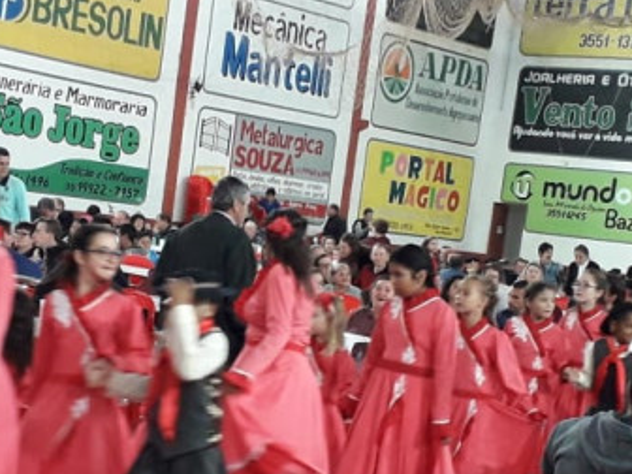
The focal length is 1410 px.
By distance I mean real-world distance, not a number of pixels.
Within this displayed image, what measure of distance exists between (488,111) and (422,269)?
16358mm

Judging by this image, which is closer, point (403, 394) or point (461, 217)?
point (403, 394)

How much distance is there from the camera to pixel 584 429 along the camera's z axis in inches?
176

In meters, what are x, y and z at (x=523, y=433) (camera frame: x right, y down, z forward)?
(1.03, 0.98, 7.06)

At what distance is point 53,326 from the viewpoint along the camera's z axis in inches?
188

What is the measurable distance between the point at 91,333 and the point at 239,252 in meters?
1.34

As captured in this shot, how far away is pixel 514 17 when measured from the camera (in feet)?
68.2

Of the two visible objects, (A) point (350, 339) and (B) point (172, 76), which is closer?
(A) point (350, 339)

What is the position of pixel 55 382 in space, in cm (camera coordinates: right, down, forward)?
(-90, 50, 479)

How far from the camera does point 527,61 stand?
21906 mm

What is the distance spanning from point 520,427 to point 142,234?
23.0 feet

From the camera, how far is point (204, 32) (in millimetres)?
16976

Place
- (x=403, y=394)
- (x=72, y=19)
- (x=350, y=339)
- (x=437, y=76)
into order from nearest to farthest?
(x=403, y=394)
(x=350, y=339)
(x=72, y=19)
(x=437, y=76)

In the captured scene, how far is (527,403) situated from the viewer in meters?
7.07

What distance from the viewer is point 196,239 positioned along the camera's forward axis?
19.6 ft

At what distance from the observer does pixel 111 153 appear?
16041 millimetres

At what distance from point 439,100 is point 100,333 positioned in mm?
16442

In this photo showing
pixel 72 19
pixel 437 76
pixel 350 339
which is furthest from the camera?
pixel 437 76

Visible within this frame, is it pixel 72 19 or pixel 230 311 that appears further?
pixel 72 19

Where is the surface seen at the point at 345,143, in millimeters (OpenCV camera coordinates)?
(385, -1252, 19244)

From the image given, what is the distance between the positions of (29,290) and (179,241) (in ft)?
2.28

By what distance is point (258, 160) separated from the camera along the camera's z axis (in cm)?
1794

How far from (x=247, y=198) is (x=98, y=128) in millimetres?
10136
